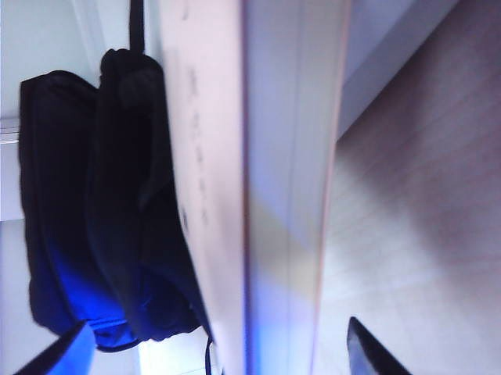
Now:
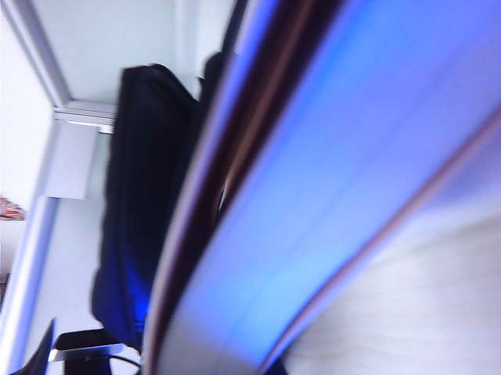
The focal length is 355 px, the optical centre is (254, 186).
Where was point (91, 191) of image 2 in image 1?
hidden
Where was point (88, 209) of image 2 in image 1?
hidden
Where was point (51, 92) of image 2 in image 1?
out of view
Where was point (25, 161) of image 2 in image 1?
out of view
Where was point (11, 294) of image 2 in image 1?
out of view
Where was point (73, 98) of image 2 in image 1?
out of view
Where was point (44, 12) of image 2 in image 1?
out of view
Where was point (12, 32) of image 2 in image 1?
out of view
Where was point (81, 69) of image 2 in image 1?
out of view
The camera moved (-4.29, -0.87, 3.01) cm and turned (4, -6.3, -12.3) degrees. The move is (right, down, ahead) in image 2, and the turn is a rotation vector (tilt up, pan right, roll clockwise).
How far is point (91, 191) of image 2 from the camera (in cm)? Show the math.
Same point in image 1: hidden, so can't triangulate
Depth by eye ≈ 78.2 cm
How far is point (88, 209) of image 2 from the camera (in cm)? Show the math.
Same point in image 1: hidden, so can't triangulate
Depth by eye ≈ 76.7 cm
